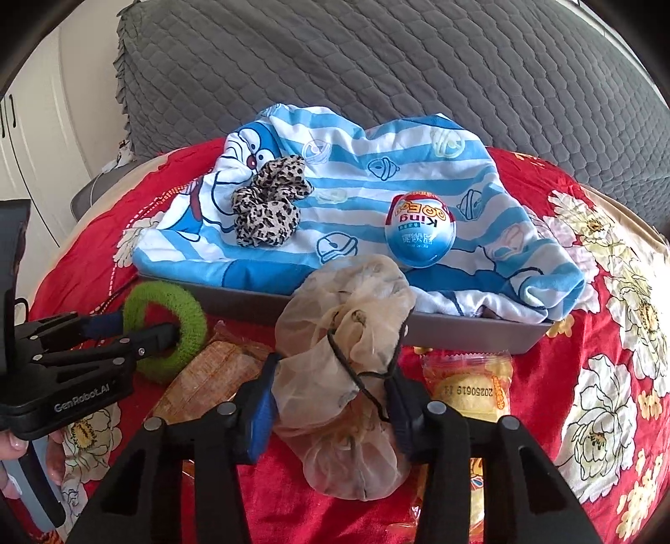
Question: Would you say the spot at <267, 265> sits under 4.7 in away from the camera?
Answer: Nope

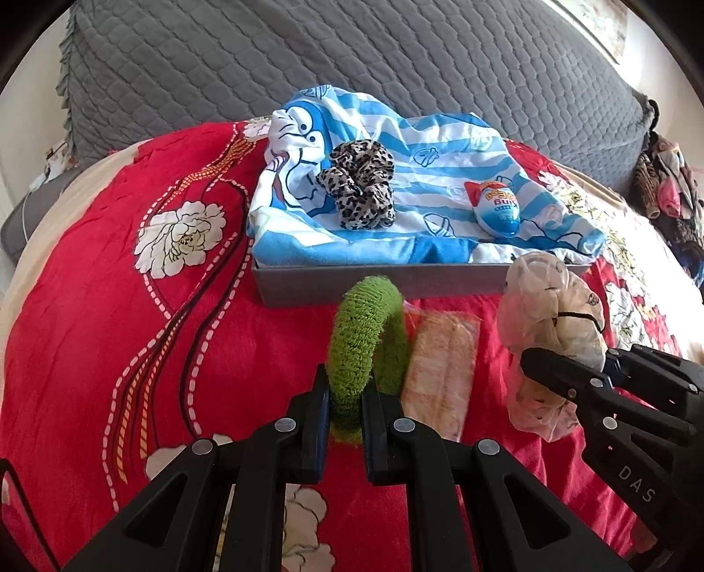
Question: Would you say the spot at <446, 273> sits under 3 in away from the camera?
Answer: Nope

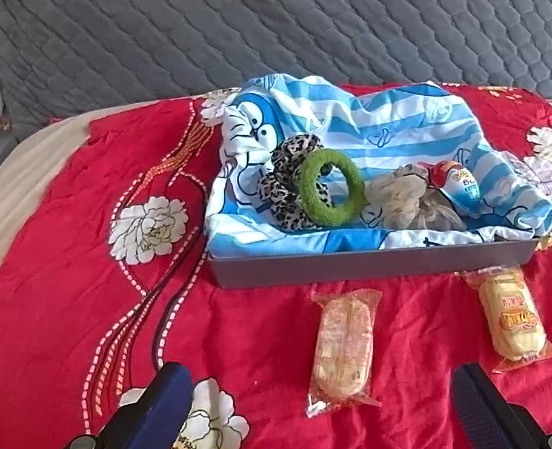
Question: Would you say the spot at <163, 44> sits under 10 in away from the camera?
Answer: Nope

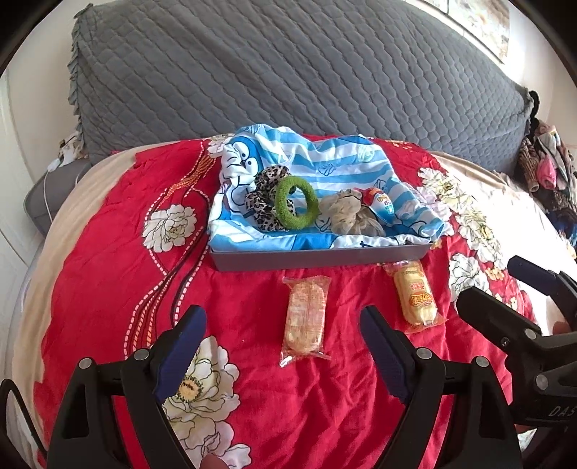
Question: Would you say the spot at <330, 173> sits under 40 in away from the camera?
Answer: Yep

